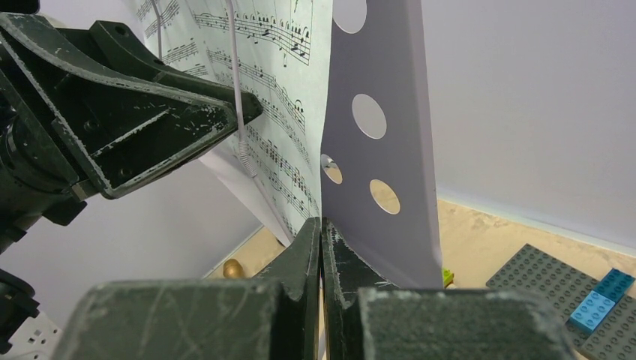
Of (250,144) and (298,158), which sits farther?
(250,144)

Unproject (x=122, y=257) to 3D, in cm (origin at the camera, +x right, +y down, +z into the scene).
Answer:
(-48.0, 17.5, 76.9)

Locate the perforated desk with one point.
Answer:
(390,150)

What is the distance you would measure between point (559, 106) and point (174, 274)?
0.947 m

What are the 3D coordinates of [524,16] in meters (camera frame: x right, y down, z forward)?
(0.320, -0.267, 0.513)

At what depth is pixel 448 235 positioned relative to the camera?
0.743 meters

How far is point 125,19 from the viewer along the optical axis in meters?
0.664

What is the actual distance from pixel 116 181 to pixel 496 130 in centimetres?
67.4

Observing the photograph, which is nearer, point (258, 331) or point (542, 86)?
point (258, 331)

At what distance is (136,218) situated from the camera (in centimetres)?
76.8

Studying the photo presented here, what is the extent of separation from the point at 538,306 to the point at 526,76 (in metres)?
0.654

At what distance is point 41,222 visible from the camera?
2.106 ft

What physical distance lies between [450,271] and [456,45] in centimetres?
43.2

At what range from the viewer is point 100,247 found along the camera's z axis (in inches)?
28.69

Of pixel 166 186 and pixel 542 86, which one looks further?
pixel 166 186

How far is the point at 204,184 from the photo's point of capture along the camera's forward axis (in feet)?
2.849

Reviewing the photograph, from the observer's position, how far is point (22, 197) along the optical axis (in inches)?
8.81

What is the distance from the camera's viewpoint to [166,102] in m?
0.165
